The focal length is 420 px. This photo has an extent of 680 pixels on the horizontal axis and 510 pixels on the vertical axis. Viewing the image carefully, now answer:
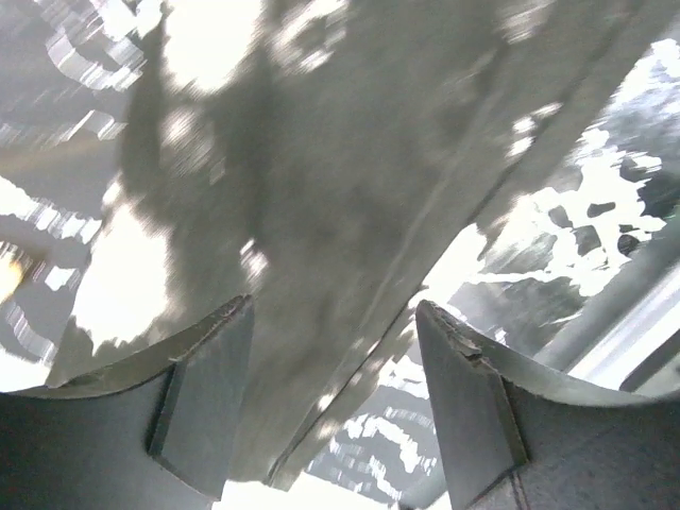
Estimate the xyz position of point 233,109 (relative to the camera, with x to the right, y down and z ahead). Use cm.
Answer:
(-4.9, -6.7, 18.5)

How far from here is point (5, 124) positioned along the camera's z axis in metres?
0.193

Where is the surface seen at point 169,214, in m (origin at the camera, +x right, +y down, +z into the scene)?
(-0.087, -0.023, 0.208)

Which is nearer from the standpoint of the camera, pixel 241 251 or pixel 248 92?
pixel 248 92

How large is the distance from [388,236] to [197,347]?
13.1 centimetres

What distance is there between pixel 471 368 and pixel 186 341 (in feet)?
0.213

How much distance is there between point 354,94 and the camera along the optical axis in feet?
0.588

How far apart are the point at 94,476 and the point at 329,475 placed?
26.1cm

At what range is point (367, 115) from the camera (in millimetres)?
183

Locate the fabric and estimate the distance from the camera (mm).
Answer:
(319, 191), 199 mm

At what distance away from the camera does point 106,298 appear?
233 millimetres

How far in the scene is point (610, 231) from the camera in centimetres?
20.1

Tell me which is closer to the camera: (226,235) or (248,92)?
(248,92)

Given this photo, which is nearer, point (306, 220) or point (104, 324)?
point (306, 220)

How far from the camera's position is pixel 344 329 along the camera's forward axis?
0.233 meters

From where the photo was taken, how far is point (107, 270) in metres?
0.225

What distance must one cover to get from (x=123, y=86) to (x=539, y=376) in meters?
0.197

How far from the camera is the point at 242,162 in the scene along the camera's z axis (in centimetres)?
19.5
